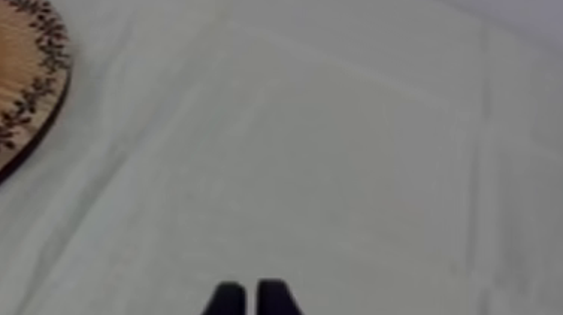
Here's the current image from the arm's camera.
If I'm looking through this camera, how far away is the surface at x=498, y=20? Answer in centimetres. Roughly is fine.
Answer: Roughly 60 cm
distance camera the surface at x=263, y=169
Answer in centimetres. Roughly is fine.
Answer: Roughly 37 cm
What is the Euclidean distance between the surface at x=111, y=238 and the surface at x=263, y=169? Answer in centimetres. Roughly is fine.
Answer: Roughly 11 cm
How far is the surface at x=517, y=251 from me, looking through this camera? Answer in centimetres. Roughly is fine.
Answer: Roughly 37 cm
Verify: the surface at x=399, y=114 has smaller depth from the camera than the surface at x=69, y=112. (yes/no)
Answer: No
Tell me the distance from the viewpoint to the surface at x=256, y=57. Answer in centimetres. Roughly is fine.
Answer: Roughly 46 cm
